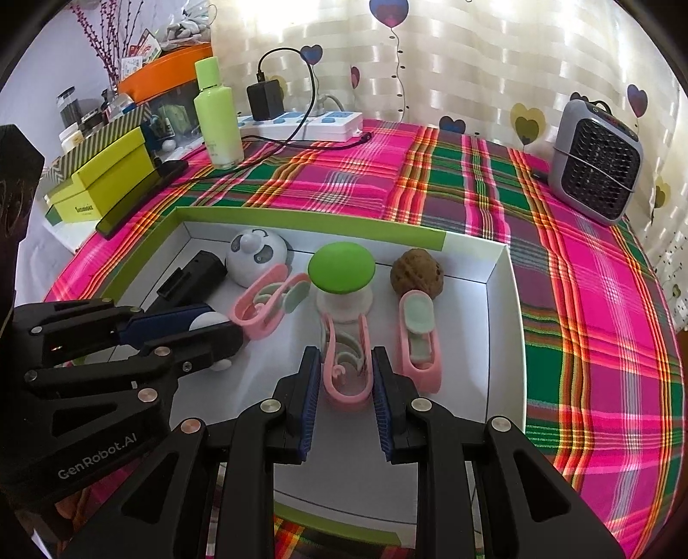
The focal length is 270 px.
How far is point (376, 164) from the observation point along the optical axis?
261 millimetres

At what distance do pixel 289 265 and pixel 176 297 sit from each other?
7.7cm

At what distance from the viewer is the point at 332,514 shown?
8.3 centimetres

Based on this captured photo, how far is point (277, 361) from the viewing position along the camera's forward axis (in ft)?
0.435

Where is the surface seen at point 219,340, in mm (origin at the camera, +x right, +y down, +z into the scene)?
(-59, 25, 117)

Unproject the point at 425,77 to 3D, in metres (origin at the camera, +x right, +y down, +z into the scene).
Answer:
(0.133, -0.336, 0.306)

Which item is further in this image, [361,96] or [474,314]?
[361,96]

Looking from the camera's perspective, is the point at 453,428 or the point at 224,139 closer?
the point at 453,428

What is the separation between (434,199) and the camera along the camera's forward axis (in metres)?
0.214

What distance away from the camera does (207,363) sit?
104mm

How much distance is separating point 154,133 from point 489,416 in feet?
2.272

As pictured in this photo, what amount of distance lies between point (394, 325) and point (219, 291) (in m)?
0.113

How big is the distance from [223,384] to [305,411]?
0.234 feet

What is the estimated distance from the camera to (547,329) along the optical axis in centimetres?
12.9

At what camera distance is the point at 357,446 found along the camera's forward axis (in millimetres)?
104

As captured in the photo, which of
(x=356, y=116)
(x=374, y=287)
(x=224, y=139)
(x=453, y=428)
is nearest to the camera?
(x=453, y=428)

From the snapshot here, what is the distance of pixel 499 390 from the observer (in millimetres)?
101
